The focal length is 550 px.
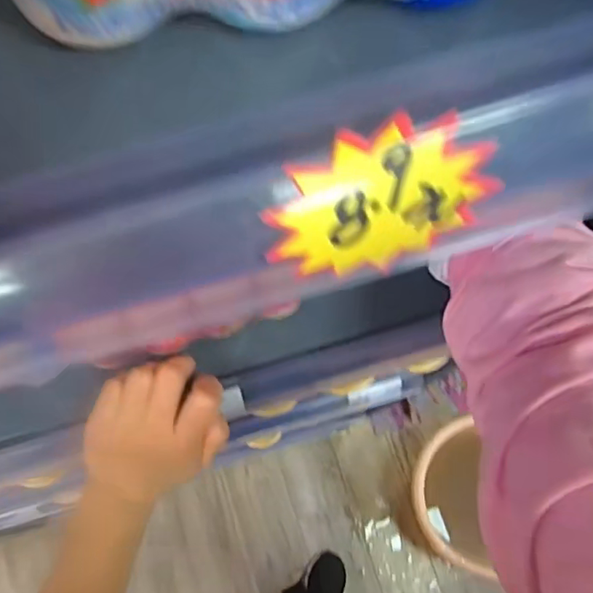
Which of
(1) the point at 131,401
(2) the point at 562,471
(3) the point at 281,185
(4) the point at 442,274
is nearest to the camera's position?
(3) the point at 281,185

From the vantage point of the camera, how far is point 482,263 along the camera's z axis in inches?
13.67

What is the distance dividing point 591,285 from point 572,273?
11mm

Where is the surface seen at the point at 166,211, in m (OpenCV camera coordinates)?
(-0.034, -0.021, 0.142)

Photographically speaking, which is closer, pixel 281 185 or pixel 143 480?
pixel 281 185

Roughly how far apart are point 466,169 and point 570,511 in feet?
0.575

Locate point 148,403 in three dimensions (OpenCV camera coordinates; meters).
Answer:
(-0.098, 0.071, 0.346)

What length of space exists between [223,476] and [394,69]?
1.391 m

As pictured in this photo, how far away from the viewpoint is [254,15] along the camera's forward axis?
0.144 meters

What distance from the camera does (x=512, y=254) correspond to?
331 mm

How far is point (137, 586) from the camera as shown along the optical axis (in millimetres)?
1295

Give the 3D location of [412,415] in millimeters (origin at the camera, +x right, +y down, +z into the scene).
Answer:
(200, 211, 971)

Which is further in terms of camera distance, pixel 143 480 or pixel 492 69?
pixel 143 480

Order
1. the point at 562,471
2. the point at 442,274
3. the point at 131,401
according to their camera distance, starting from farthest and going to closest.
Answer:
the point at 442,274 > the point at 131,401 > the point at 562,471

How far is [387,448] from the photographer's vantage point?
1464 mm

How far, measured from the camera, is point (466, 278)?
35.6 cm

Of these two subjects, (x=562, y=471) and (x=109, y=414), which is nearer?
(x=562, y=471)

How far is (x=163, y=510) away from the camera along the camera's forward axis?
1.360 metres

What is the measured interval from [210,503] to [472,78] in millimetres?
1396

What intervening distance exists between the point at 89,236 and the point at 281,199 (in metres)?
0.050

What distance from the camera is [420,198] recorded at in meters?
0.160

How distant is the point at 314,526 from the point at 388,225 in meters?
1.410

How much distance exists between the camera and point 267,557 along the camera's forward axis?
1.370 m
